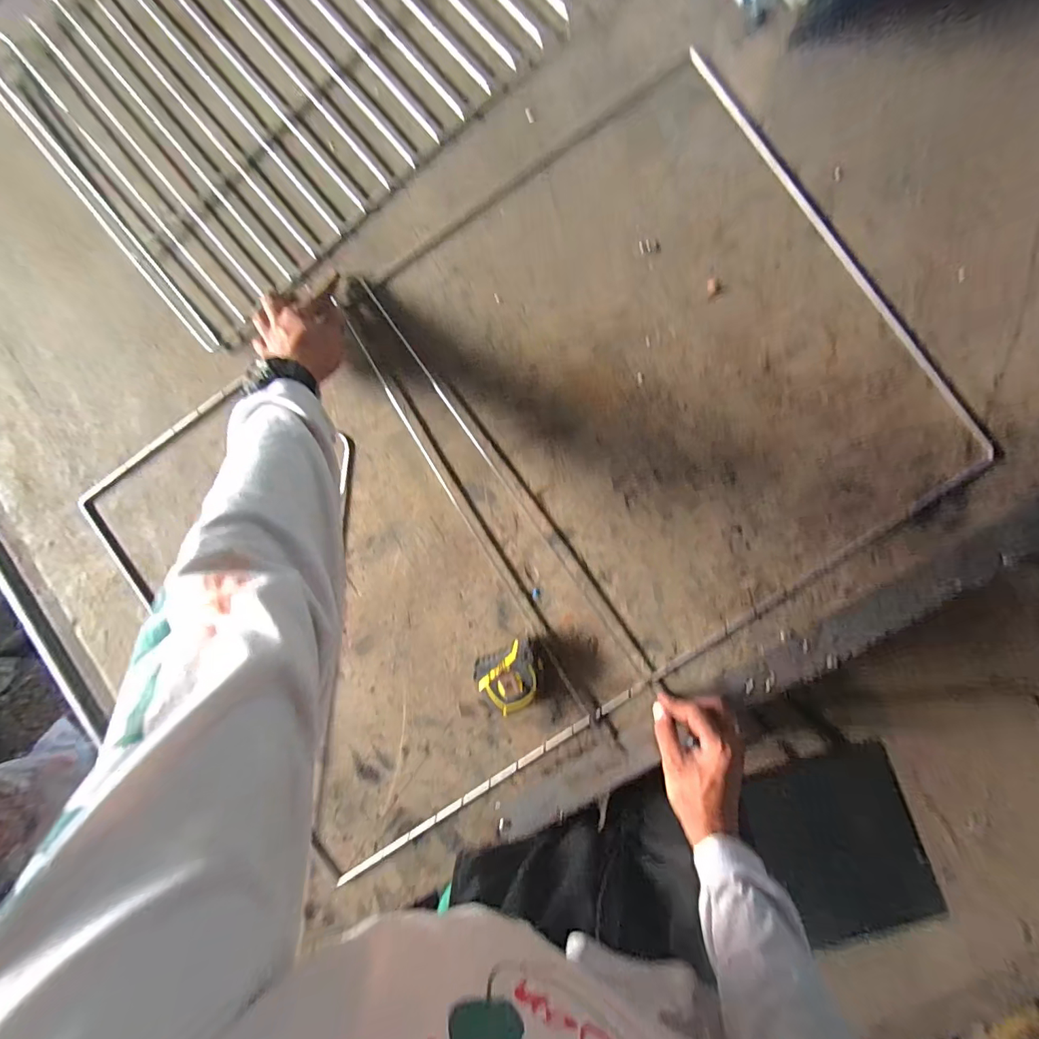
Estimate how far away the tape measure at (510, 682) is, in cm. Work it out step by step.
Edge pixels: (513, 639), (513, 713)
Real size ≈ 8.1 cm
Apparent size = 713 - 639 = 74 px
Focal length ≈ 480 px
Depth = focal length · real size / apparent size = 480 · 8.1 / 74 = 52.5 cm
